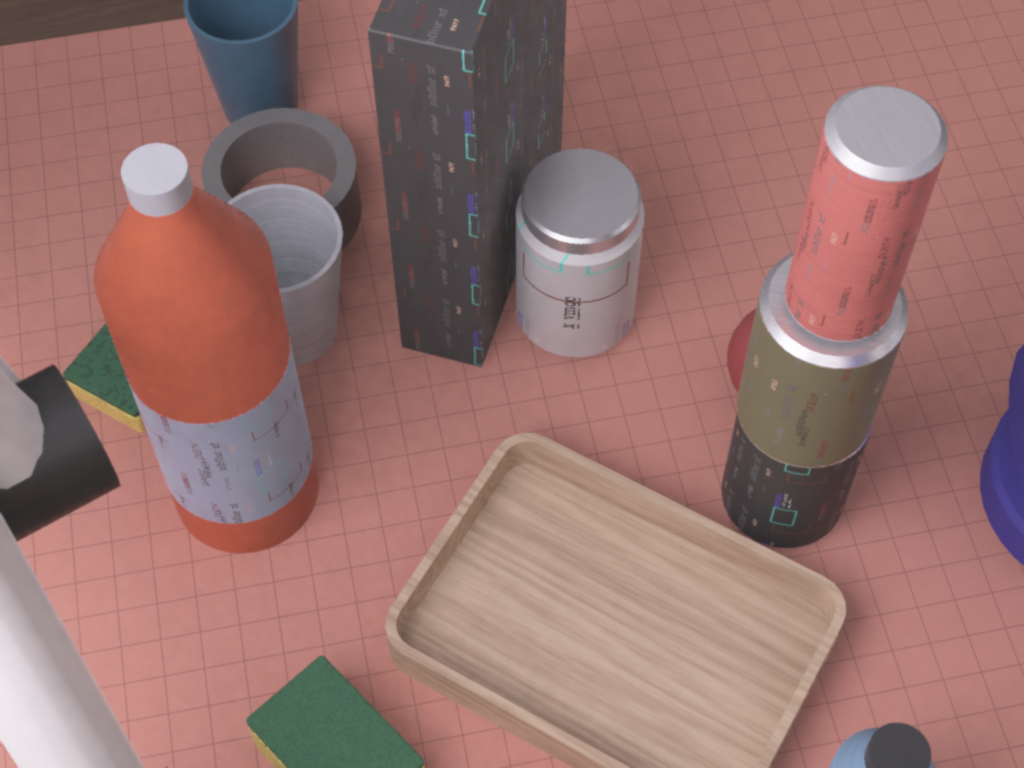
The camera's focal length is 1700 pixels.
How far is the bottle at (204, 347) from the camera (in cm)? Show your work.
True size ≈ 8.5 cm
Edge pixels: (127, 376), (284, 317)
Size in the image = √((284 - 127)² + (376 - 317)²) = 168 px
Distance from the camera = focal length · true size / size in the image = 1700 · 8.5 / 168 = 86.0 cm
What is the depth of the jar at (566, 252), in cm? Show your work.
True size ≈ 7.4 cm
Edge pixels: (516, 252), (640, 252)
Size in the image = 640 - 516 = 124 px
Distance from the camera = focal length · true size / size in the image = 1700 · 7.4 / 124 = 101.5 cm
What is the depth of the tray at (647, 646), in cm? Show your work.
True size ≈ 22.6 cm
Edge pixels: (435, 540), (794, 720)
Size in the image = √((794 - 435)² + (720 - 540)²) = 402 px
Distance from the camera = focal length · true size / size in the image = 1700 · 22.6 / 402 = 95.6 cm
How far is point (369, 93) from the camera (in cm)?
120.0
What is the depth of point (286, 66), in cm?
113.3
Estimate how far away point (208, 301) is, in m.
0.809
